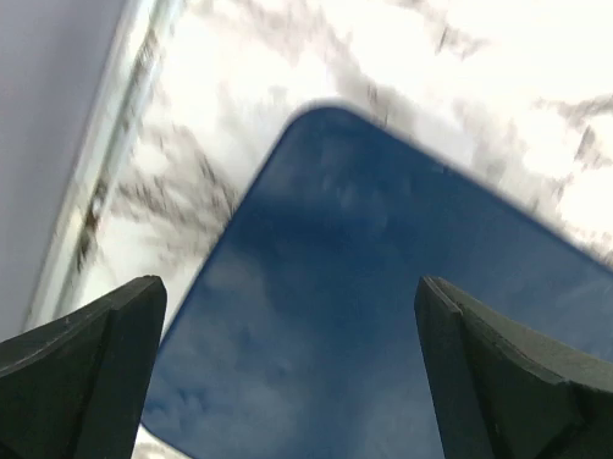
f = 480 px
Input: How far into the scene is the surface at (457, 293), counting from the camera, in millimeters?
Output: About 123mm from the camera.
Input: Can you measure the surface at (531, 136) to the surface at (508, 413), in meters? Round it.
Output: The distance is about 0.21m.
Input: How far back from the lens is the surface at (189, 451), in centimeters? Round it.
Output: It's about 23cm away.
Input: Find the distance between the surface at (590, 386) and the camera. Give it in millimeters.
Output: Its depth is about 63mm.
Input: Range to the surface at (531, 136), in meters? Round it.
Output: 0.26m.
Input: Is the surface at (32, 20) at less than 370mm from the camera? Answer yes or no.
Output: yes
